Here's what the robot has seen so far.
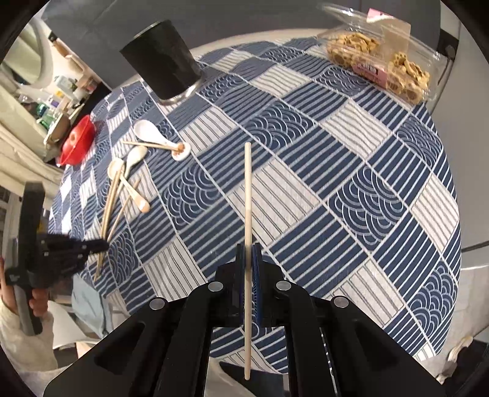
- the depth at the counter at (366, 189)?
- Approx. 169mm
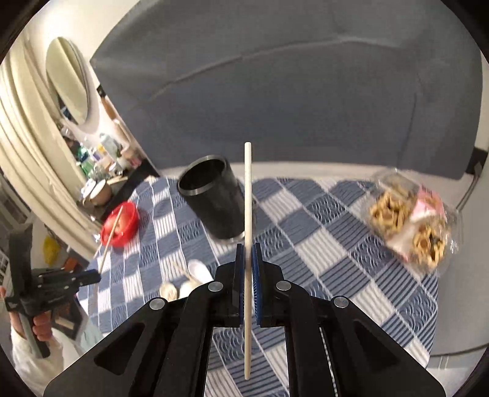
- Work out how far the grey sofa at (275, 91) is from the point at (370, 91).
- Approx. 211mm
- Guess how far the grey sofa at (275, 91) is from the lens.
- Approx. 358mm
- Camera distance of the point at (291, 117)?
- Approx. 400mm
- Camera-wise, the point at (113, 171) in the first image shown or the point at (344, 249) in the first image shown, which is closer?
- The point at (344, 249) in the first image shown
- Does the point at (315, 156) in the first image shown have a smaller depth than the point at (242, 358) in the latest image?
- Yes
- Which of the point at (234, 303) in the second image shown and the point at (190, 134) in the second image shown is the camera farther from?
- The point at (190, 134) in the second image shown
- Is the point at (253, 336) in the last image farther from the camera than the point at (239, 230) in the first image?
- Yes
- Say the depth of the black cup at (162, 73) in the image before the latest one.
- Approx. 252mm
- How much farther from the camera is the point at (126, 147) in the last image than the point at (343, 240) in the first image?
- 535mm
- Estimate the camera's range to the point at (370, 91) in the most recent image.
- Approx. 263mm
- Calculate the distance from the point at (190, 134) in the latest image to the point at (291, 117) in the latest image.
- Approx. 326mm
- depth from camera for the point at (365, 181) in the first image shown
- Approx. 172mm
